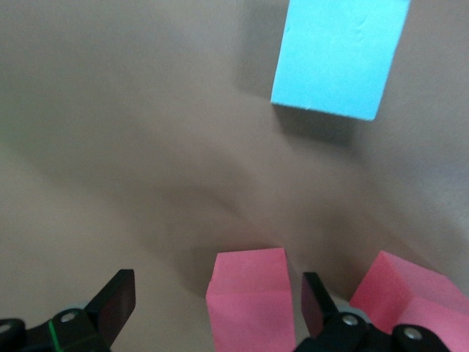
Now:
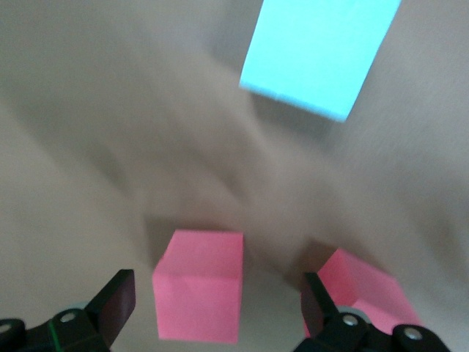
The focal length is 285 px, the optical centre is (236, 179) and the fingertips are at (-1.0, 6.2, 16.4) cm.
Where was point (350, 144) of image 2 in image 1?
[377, 145]
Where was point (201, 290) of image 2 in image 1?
[254, 306]
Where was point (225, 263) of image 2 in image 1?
[272, 277]
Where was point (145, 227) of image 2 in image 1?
[191, 256]
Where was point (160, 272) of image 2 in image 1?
[211, 294]
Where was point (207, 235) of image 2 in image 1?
[250, 253]
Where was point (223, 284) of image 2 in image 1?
[275, 297]
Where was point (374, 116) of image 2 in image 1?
[396, 116]
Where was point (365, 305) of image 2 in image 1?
[420, 302]
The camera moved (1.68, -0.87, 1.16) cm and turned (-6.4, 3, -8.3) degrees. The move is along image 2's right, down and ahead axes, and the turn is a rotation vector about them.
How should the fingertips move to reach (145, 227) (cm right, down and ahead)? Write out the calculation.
Match in image 1: (191, 256)
Lens distortion: small
Without the rotation = (191, 256) rotated by (6.4, -3, 8.3) degrees = (168, 215)
Disparity in x = 168 − 145 = 23 px
Pixels from centre = 168 − 236 = -68 px
Depth = (focal length × move right − pixels from centre × move ahead) ÷ disparity = (285 × 1.68 − (-68) × 1.16) ÷ 23 = (478.8 − (-78.88)) ÷ 23 = 557.68 ÷ 23 = 24.2 cm
Right of the camera = (x − centre x) × depth ÷ focal length = (145 − 236) × 24.2 ÷ 285 = -7.7 cm
Down from the camera = (y − centre y) × depth ÷ focal length = (227 − 179) × 24.2 ÷ 285 = 4.1 cm
From the fingertips = (right, down, depth) − fingertips = (-7.7, 4.1, 24.2) − (-1.0, 6.2, 16.4) = (-6.7, -2.1, 7.8) cm
If I closed now, would that point be between the fingertips? no
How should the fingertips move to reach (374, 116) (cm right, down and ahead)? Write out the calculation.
Match in image 1: (396, 116)
Lens distortion: small, but there's too little parallax to triangulate reliably
Depth ≈ 19.6 cm
Right of the camera = (x − centre x) × depth ÷ focal length = (374 − 236) × 19.6 ÷ 285 = 9.5 cm
Down from the camera = (y − centre y) × depth ÷ focal length = (116 − 179) × 19.6 ÷ 285 = -4.3 cm
From the fingertips = (right, down, depth) − fingertips = (9.5, -4.3, 19.6) − (-1.0, 6.2, 16.4) = (10.5, -10.5, 3.2) cm
If I closed now, would that point be between the fingertips? no
